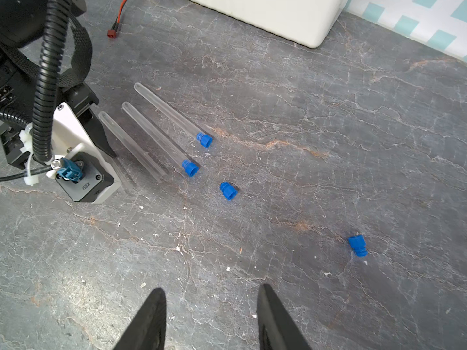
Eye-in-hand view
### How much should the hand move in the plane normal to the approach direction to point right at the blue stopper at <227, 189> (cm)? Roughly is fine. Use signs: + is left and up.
-2, -5

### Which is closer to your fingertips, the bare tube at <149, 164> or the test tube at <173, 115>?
bare tube

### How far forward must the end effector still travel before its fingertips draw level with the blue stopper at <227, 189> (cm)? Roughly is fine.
19

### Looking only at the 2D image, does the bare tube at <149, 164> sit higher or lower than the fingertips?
higher

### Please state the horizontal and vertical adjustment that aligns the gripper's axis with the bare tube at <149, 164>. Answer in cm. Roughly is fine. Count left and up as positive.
9, -3

